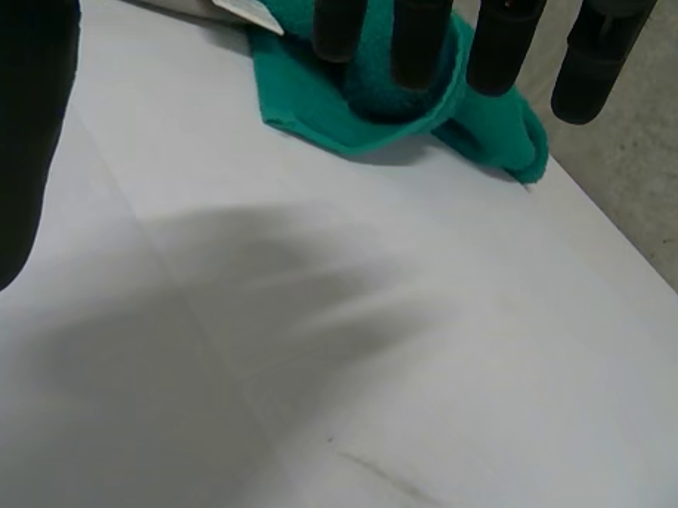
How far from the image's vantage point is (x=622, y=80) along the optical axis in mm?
592

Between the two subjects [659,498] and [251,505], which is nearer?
[251,505]

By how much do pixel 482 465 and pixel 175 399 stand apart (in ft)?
0.411

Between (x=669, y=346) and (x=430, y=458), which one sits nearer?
(x=430, y=458)

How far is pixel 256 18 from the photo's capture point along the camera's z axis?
1.063 feet

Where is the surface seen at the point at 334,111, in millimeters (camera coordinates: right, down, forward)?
(-3, -82, 339)

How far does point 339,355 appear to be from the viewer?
0.218m

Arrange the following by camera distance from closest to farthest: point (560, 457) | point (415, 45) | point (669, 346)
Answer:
point (415, 45) → point (560, 457) → point (669, 346)

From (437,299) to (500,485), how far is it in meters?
0.092

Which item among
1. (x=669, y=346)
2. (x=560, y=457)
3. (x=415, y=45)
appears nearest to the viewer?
(x=415, y=45)

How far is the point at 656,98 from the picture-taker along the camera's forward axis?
0.575 m

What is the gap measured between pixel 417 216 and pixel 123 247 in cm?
18.3

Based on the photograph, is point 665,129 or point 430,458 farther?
point 665,129

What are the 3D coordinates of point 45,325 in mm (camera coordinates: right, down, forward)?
(-82, 20, 158)

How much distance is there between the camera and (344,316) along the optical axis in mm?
235

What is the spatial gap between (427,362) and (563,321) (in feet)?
0.484

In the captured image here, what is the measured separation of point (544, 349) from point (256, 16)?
0.241 meters

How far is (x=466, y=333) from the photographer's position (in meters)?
0.279

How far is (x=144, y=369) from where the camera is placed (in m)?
0.167

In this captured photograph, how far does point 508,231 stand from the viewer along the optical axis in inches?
15.82

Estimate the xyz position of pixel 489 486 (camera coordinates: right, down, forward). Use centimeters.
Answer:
(5.7, 8.9, 22.1)

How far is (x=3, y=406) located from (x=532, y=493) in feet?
0.639

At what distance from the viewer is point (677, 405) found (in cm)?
37.8
